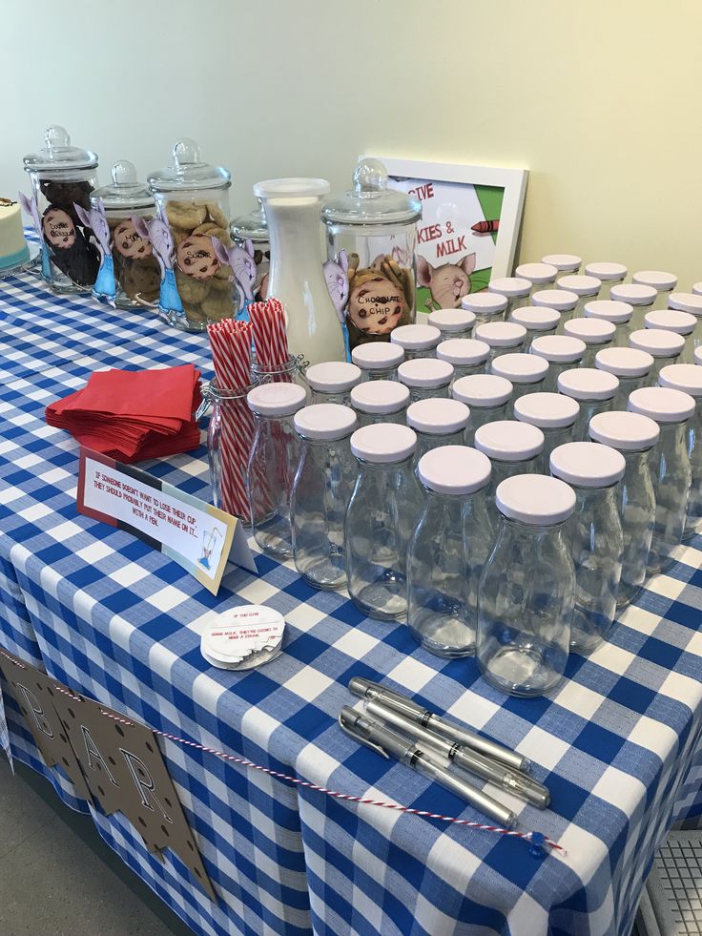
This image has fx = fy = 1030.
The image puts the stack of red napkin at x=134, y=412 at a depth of 1.01 m.
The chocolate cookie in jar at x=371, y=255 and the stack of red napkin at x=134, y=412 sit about 0.29 m from each other.
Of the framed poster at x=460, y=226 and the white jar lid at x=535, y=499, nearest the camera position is the white jar lid.
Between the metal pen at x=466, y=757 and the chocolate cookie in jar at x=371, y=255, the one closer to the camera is the metal pen.
